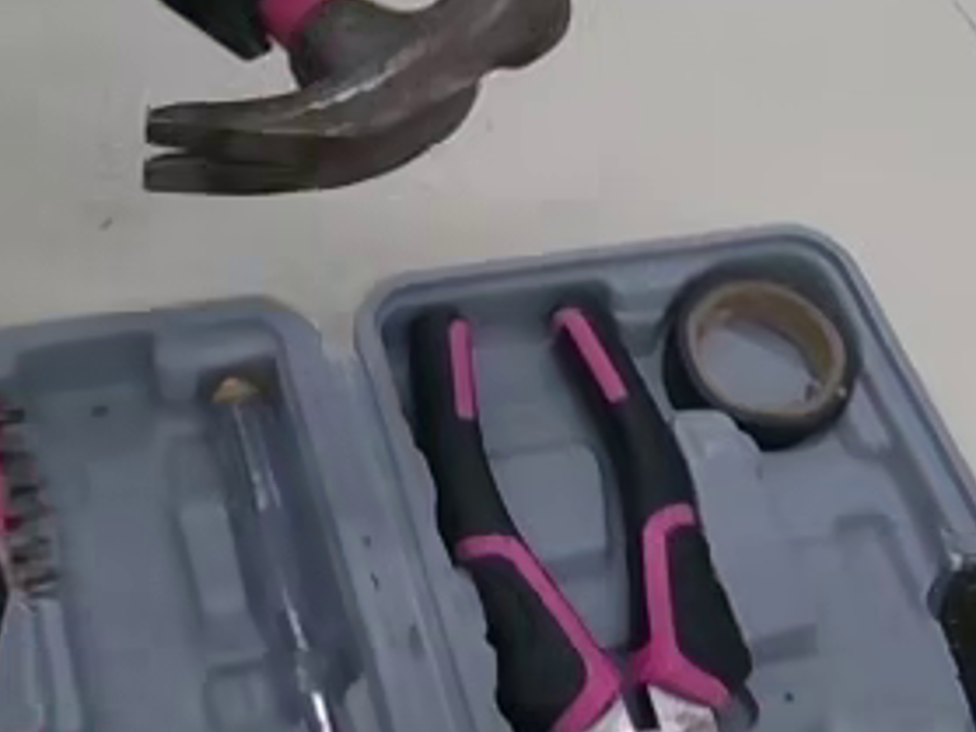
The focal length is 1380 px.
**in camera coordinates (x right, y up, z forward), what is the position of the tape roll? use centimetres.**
[8.0, 4.2, 30.9]

